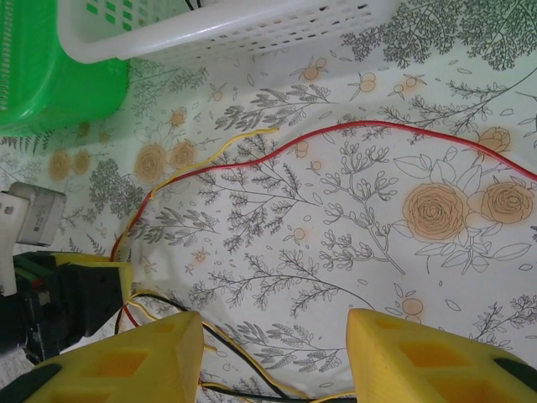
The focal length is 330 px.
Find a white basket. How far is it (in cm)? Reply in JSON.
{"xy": [159, 31], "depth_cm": 19.3}
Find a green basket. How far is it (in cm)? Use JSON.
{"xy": [51, 91], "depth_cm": 25.7}
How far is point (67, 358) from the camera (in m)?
0.067
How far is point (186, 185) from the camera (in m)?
0.307
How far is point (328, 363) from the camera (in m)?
0.238
